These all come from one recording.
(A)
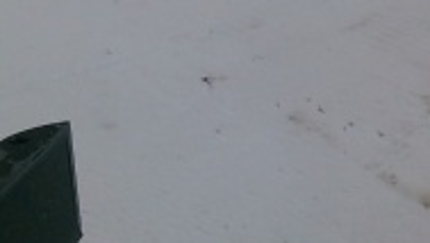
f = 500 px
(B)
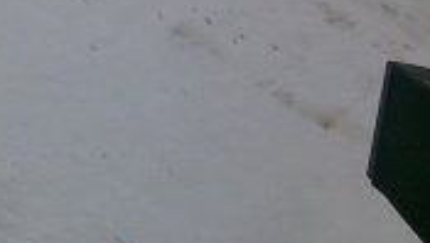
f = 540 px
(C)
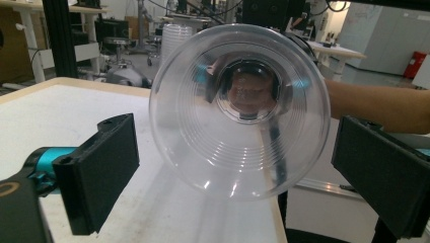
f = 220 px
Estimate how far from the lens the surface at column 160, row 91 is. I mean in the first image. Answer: 0.241m
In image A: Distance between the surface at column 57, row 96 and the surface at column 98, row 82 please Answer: 0.022m
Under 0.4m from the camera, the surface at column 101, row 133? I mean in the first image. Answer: yes
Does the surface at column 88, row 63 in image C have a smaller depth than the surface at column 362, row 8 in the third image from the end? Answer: no
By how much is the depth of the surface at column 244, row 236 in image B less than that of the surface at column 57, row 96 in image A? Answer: 0.076m
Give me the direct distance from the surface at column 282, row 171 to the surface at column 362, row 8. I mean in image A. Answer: 0.202m
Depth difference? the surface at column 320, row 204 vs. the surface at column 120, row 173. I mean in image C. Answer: 1.093m
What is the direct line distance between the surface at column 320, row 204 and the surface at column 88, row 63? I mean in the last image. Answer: 2.722m
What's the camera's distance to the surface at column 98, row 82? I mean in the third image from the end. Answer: 0.245m
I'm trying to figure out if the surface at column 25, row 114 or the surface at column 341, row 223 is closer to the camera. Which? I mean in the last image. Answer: the surface at column 25, row 114
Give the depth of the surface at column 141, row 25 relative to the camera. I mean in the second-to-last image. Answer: 0.222m
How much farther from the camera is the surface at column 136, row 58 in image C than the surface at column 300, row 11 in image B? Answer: 3.330m
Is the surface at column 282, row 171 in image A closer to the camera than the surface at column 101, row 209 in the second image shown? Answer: no
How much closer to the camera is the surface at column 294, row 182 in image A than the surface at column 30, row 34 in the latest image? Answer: 1.543m
